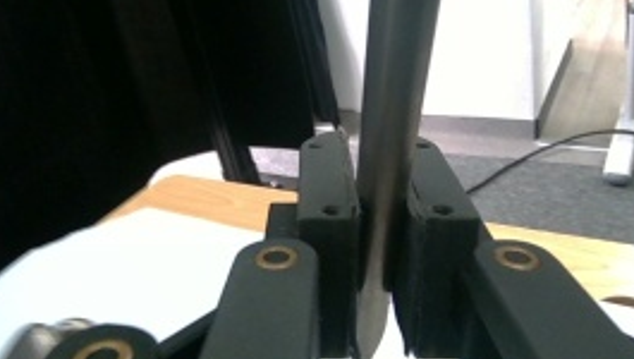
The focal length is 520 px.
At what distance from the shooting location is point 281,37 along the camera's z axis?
4.636ft

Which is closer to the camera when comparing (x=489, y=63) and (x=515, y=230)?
(x=515, y=230)

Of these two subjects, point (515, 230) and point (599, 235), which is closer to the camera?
point (515, 230)

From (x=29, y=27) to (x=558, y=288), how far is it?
1.43 meters

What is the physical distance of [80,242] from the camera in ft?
1.86

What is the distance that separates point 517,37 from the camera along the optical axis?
5.231ft

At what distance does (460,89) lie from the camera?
179.3cm

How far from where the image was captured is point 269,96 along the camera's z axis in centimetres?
154.2

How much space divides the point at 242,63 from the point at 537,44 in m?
0.94

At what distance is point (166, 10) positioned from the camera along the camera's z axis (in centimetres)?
148.5

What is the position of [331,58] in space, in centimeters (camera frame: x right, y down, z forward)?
(5.6, -47.0, 199.3)

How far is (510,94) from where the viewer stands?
171.4cm

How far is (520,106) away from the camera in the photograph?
5.644 ft

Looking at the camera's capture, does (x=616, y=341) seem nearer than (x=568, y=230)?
Yes

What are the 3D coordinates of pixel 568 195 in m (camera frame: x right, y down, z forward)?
(0.709, 0.043, 1.466)

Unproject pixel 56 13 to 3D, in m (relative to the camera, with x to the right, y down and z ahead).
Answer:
(-0.659, -0.421, 1.287)

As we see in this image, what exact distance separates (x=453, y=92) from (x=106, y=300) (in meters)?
1.55

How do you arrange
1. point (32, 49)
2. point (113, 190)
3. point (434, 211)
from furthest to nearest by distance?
1. point (113, 190)
2. point (32, 49)
3. point (434, 211)

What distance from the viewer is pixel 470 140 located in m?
1.82

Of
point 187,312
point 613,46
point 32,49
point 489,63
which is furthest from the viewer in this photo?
point 613,46

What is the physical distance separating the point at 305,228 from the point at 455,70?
5.880ft

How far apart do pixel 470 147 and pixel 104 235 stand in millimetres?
1447

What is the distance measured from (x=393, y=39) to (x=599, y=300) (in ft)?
1.27
